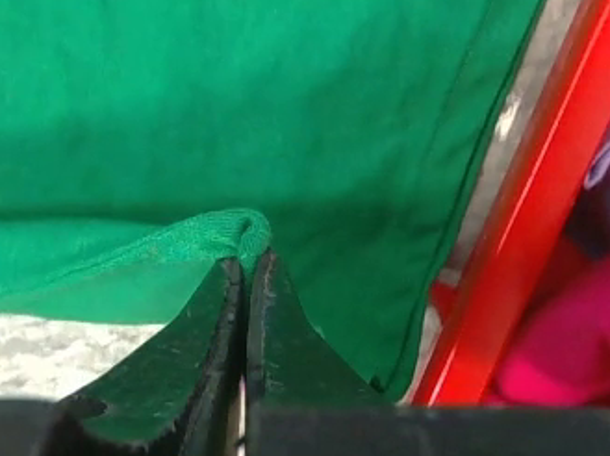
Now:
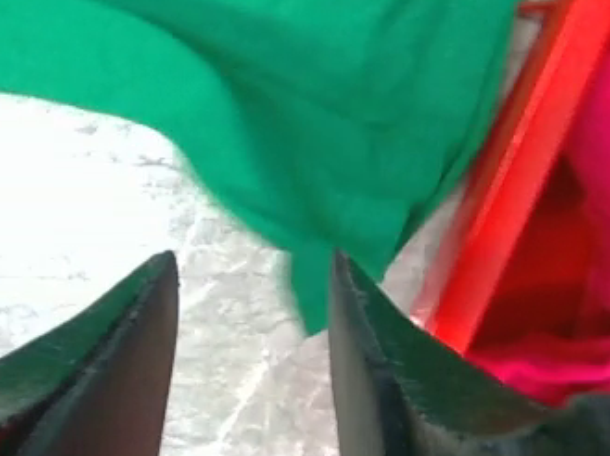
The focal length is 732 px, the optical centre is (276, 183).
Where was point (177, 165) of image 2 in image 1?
hidden
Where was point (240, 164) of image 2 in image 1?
hidden
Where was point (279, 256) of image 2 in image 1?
out of view
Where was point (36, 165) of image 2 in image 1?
out of view
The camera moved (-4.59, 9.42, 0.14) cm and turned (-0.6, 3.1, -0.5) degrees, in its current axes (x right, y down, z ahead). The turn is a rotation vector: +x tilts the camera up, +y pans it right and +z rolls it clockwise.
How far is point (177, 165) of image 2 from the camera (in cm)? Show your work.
Match in image 1: hidden, so can't triangulate
Depth by eye ≈ 27.9 cm
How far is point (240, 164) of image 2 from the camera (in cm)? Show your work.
Match in image 1: hidden, so can't triangulate
Depth by eye ≈ 27.7 cm
